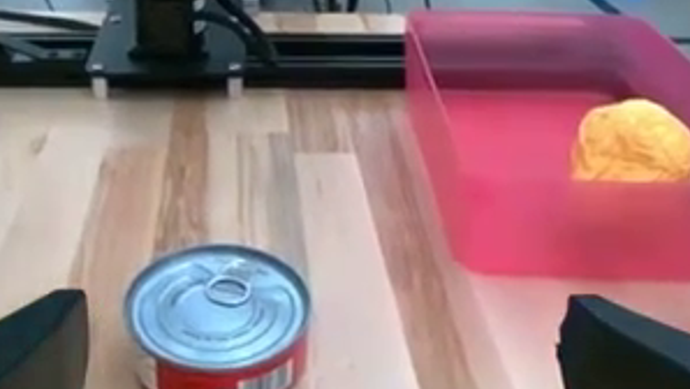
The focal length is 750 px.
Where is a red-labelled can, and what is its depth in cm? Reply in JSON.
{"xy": [218, 297], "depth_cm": 35.0}
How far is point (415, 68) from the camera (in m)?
0.533
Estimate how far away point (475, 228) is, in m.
0.397
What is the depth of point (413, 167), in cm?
51.4
